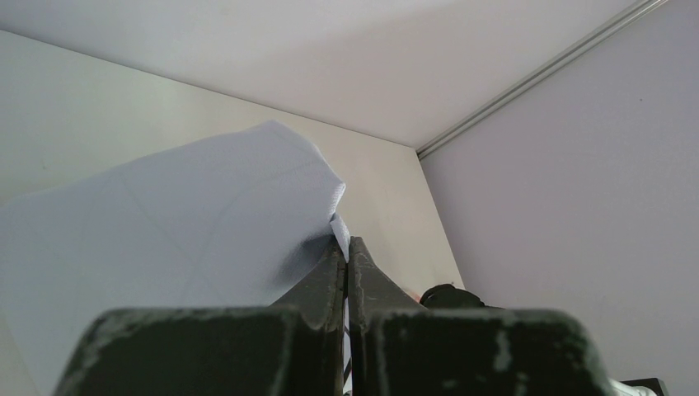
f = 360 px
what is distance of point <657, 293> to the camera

Along the camera's viewing axis, point <657, 293> is 754mm out.

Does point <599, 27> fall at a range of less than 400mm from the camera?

Nope

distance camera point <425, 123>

From the viewpoint of this photo, point <425, 123> is 1042mm away.

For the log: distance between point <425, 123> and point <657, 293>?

Measured in 3D, the distance from point <425, 123> to point <657, 293> is 675mm.

